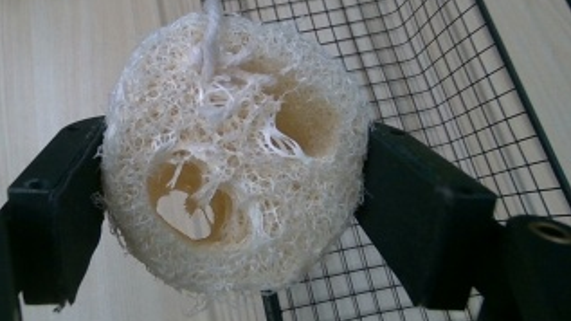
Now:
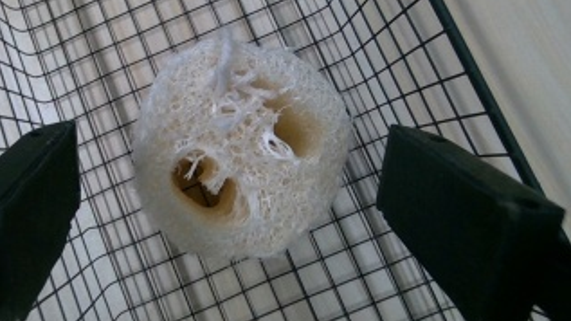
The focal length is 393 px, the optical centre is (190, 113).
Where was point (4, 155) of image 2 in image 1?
on the gripper
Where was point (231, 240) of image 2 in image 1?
moved
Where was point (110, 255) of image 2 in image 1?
hidden
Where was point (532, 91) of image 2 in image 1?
out of view
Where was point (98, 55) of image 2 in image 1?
hidden
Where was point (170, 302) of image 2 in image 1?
[300, 313]
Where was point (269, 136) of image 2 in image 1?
moved
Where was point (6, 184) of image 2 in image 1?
on the gripper
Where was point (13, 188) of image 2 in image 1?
on the gripper
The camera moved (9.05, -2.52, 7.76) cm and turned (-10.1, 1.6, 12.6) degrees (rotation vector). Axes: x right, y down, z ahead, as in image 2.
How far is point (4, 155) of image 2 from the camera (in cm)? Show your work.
Match in image 1: it moves with the camera, so can't triangulate
Depth ≈ 7.8 cm
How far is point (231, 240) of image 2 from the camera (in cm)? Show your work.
Match in image 1: it moved, so can't triangulate
Depth ≈ 10.6 cm
